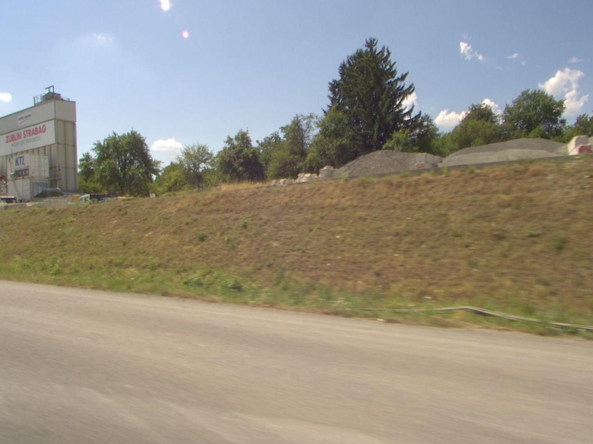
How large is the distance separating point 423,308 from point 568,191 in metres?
6.20

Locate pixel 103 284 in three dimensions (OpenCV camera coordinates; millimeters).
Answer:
(-5532, 1726, 12261)

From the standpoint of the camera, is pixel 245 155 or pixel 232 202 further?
pixel 245 155

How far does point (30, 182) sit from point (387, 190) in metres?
52.9

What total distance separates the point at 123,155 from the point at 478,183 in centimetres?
6049

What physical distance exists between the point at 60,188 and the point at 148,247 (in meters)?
45.5

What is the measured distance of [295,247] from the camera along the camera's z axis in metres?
13.7

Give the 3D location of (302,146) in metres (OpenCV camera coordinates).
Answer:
(0.78, -11.20, 67.91)

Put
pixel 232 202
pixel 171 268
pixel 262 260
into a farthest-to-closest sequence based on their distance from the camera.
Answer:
pixel 232 202 → pixel 171 268 → pixel 262 260

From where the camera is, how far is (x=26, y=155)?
53835mm

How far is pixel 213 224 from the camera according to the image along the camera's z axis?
16737 mm

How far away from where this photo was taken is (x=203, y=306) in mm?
8738

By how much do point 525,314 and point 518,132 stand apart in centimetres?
8133

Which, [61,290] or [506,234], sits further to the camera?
[506,234]

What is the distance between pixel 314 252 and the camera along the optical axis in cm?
1319

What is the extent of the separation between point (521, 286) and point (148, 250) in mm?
12178

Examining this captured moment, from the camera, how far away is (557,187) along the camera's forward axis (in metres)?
12.7

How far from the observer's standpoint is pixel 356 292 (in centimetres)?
1096

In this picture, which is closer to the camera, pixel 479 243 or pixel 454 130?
pixel 479 243

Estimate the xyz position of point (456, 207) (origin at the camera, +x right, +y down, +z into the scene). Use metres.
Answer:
(4.67, -0.42, 13.24)

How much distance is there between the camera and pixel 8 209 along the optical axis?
25935 millimetres

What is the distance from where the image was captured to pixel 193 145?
62.9 meters

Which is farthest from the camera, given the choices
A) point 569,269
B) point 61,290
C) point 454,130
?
point 454,130
